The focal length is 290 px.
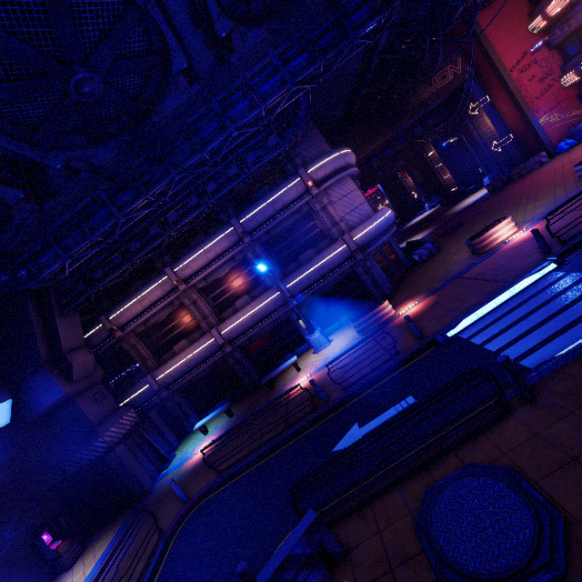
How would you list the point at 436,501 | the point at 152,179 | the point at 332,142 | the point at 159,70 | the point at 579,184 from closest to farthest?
1. the point at 436,501
2. the point at 159,70
3. the point at 152,179
4. the point at 579,184
5. the point at 332,142

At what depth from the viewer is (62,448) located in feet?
53.0

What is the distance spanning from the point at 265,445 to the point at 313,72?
1377 centimetres

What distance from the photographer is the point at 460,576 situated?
13.7 feet

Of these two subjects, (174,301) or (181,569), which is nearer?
(181,569)

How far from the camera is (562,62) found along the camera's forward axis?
22.4 meters

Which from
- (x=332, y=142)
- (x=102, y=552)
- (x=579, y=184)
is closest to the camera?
(x=102, y=552)

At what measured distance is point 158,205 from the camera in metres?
17.6

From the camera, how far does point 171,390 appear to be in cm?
1853

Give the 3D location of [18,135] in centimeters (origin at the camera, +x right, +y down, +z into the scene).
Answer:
(-700, -401, 748)

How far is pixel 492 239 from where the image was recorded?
47.2 ft

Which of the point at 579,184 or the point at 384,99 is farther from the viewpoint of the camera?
the point at 384,99

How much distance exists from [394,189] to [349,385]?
48.2 meters

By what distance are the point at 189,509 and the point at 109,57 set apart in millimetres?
14467

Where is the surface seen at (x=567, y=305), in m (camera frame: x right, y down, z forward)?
(7.63, 0.39, 8.02)

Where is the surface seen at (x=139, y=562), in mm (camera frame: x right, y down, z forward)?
(-5073, 9095, 9750)

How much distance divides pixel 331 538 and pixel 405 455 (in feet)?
8.46

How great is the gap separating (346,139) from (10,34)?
918 inches

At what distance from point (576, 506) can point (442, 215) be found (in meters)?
31.8

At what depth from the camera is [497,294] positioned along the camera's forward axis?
34.1 feet

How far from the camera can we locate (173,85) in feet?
28.4

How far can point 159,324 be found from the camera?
752 inches

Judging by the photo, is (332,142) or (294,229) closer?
(294,229)
